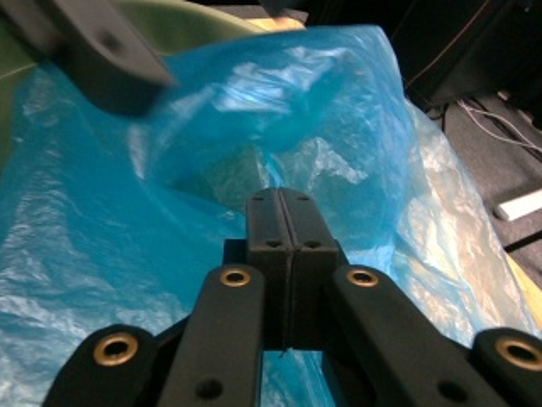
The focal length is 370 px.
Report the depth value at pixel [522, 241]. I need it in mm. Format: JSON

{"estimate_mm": 1057}

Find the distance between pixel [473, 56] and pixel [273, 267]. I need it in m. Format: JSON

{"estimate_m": 1.662}

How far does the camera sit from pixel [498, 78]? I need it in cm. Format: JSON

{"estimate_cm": 180.5}

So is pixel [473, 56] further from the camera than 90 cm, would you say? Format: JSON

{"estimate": true}

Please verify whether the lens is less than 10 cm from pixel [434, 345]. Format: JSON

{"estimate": true}

